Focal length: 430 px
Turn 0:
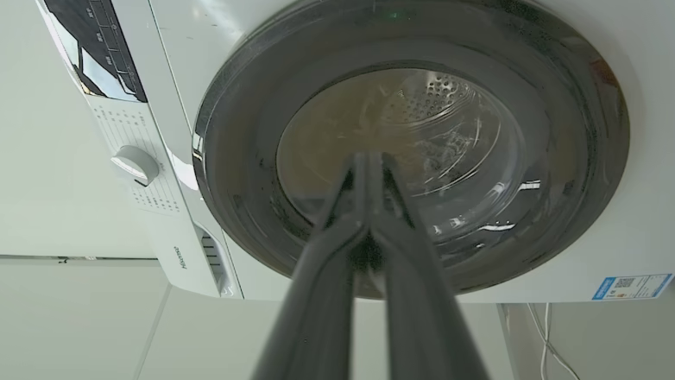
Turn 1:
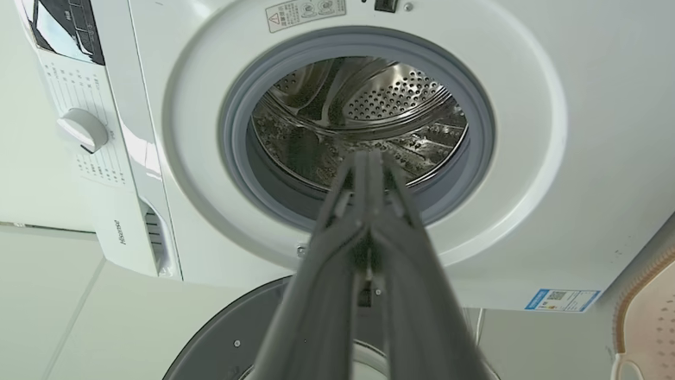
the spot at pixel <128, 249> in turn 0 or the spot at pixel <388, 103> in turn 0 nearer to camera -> The spot at pixel <388, 103> in turn 0
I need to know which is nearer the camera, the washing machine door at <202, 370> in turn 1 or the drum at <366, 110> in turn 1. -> The washing machine door
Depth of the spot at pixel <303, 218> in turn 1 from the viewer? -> 0.637m
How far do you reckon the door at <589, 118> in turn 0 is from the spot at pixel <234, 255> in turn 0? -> 0.511m
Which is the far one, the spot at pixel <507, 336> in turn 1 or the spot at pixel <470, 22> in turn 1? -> The spot at pixel <507, 336> in turn 1
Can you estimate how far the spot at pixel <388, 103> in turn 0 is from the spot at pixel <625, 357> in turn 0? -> 0.786m
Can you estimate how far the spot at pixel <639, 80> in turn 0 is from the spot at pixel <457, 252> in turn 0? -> 0.319m
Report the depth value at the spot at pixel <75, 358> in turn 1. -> 1.242m
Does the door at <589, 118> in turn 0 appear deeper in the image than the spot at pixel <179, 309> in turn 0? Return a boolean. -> False
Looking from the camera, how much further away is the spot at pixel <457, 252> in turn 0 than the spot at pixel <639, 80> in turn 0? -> 0.199m
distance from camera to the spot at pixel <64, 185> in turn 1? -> 1.407m
